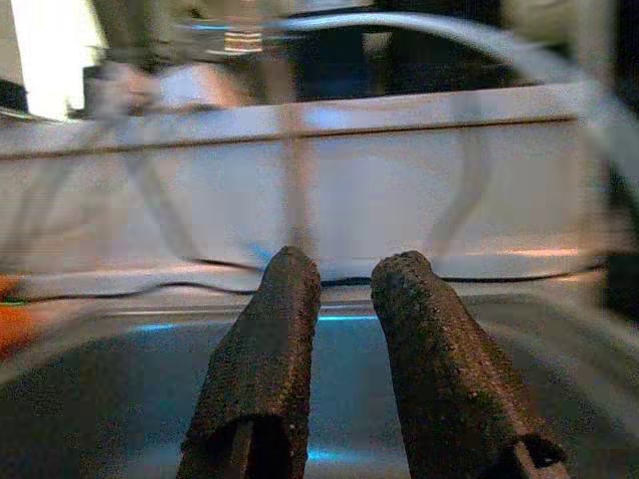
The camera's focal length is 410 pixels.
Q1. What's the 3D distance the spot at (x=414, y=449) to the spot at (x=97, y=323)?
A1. 0.470 meters

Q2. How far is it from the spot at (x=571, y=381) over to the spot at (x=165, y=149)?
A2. I'd say 0.479 meters.

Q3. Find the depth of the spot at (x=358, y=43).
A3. I'd estimate 0.545 meters.

